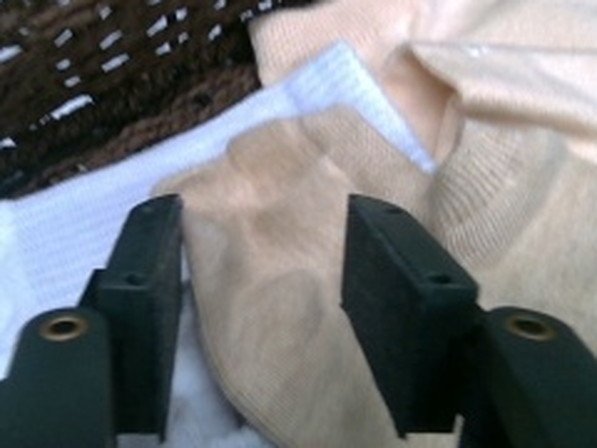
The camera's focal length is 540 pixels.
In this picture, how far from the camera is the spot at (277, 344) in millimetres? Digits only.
112
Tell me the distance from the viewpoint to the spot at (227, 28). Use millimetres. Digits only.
158
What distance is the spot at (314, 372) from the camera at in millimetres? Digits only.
107
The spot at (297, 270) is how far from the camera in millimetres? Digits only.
113
